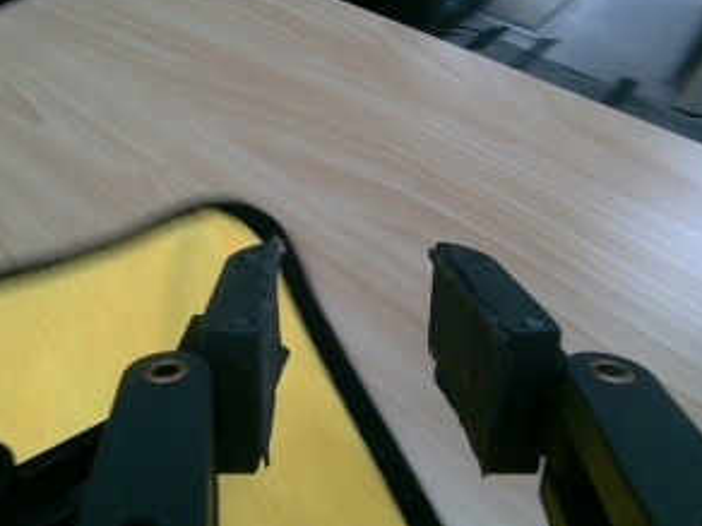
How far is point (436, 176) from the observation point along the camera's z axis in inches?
9.56

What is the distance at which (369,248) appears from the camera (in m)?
0.216

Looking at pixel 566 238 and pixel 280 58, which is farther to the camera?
pixel 280 58

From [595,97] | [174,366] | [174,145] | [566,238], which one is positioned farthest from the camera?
[595,97]

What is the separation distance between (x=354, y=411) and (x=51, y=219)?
0.508 ft

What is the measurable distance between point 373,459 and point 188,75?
0.226 meters

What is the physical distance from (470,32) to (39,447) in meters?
1.591

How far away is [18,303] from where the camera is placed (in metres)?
0.194

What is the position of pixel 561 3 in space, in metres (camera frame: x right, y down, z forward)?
(0.642, -0.797, 1.628)

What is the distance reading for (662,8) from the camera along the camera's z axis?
5.260 feet

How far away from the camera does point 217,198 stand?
0.755 feet

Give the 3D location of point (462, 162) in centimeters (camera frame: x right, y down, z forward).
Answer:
(5.2, -4.8, 24.9)

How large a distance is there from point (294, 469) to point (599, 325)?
122 mm

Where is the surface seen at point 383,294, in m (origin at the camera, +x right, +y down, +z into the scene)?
(0.012, 0.012, 0.204)

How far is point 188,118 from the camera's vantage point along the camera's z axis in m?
0.262

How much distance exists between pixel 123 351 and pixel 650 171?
0.241 meters

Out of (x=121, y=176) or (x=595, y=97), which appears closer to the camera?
(x=121, y=176)

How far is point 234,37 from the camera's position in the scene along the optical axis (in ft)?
1.014

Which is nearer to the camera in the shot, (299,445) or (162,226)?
(299,445)

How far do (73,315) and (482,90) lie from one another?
8.98 inches

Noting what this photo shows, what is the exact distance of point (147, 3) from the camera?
13.01 inches

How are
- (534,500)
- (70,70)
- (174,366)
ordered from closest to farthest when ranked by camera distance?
(174,366), (534,500), (70,70)

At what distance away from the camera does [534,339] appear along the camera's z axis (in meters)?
0.073
